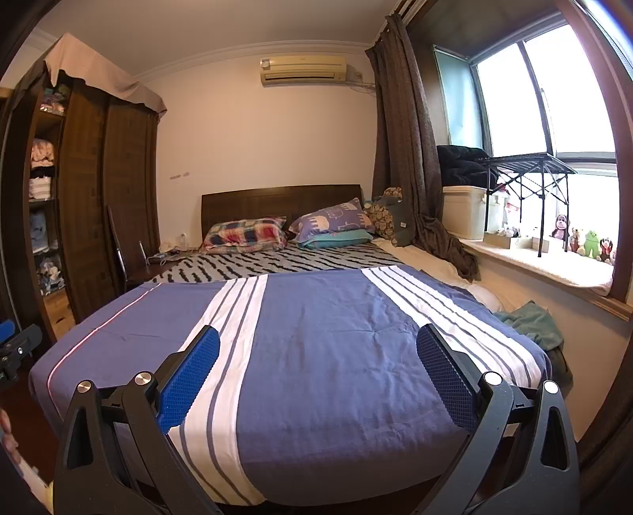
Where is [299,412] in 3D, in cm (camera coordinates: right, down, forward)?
(-2.6, 25.0, 34.4)

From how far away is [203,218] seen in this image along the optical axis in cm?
203.5

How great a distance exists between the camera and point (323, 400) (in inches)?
14.50

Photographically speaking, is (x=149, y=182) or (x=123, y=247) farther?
(x=149, y=182)

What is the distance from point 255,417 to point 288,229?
6.021ft

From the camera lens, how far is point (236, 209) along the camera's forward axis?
2.06 metres

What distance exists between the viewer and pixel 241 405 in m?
0.35

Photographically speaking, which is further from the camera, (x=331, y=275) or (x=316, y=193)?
(x=316, y=193)

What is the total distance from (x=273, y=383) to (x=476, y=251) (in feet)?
3.66

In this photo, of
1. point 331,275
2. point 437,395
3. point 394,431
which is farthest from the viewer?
point 331,275

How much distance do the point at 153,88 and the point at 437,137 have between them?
2882 millimetres

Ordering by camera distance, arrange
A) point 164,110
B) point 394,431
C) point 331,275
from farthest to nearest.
1. point 164,110
2. point 331,275
3. point 394,431

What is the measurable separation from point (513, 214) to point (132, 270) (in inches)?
113.17

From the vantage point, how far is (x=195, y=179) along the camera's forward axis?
6.667 ft

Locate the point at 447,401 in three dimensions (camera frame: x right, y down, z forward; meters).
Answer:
(0.053, 0.056, 0.075)

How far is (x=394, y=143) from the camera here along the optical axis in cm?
176.6

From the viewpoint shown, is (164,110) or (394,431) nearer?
(394,431)

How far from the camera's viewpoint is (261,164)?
2066 millimetres

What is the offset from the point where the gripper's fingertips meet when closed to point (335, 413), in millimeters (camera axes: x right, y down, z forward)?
(31, 212, 211)

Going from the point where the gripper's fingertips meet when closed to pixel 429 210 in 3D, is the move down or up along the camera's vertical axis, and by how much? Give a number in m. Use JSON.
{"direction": "up", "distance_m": 0.365}

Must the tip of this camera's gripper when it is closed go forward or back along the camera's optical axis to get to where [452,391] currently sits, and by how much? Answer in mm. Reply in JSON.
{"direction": "back", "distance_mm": 57}

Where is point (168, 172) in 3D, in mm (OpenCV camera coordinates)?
(-1455, -867, 1987)

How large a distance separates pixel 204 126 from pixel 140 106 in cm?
74.0

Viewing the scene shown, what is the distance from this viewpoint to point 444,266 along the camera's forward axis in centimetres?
114.6

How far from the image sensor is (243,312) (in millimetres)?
753

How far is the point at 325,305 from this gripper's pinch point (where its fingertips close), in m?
0.67

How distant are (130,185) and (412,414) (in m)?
2.38
